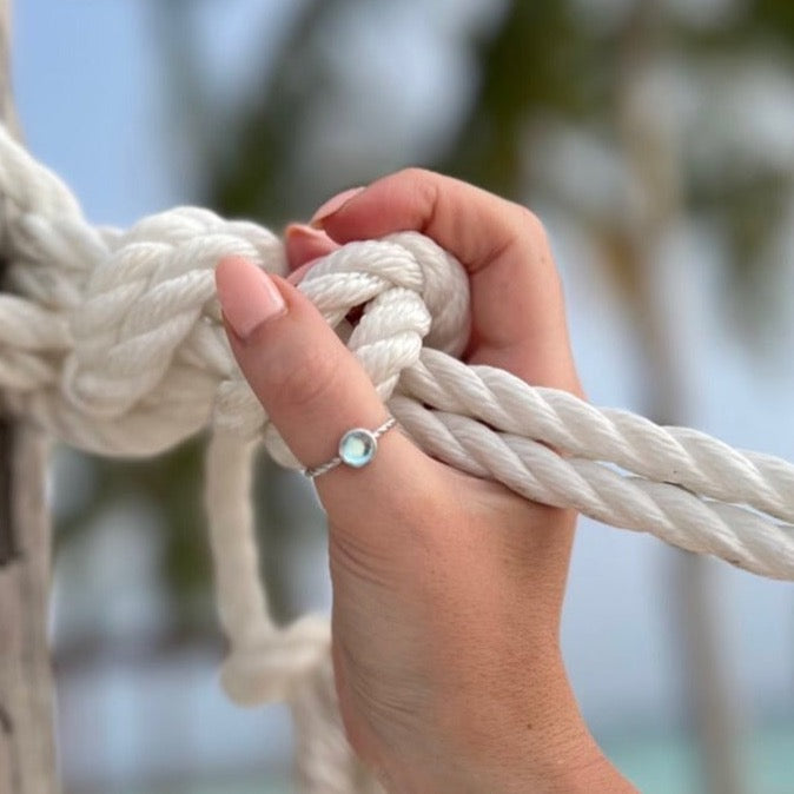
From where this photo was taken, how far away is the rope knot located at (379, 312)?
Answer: The depth at the rope knot located at (379, 312) is 0.397 meters.
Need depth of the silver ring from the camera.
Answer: The distance from the camera to the silver ring is 0.363 meters.
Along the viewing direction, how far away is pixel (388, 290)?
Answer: The depth at pixel (388, 290) is 0.403 meters.
